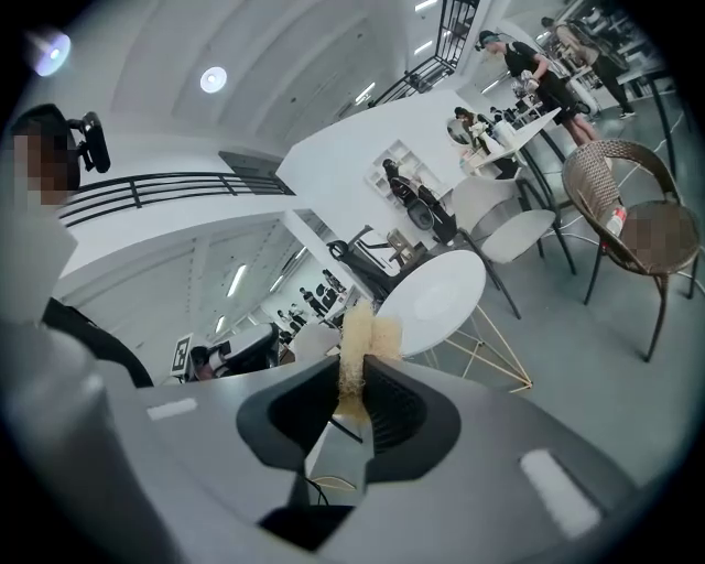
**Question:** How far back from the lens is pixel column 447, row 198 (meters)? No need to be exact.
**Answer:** Around 2.36m

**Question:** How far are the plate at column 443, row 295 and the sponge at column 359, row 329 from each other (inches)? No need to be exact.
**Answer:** Around 17in

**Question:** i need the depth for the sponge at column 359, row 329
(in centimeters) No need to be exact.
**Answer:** Around 12cm

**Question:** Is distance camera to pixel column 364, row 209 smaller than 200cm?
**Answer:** Nope

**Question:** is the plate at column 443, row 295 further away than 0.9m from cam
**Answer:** Nope

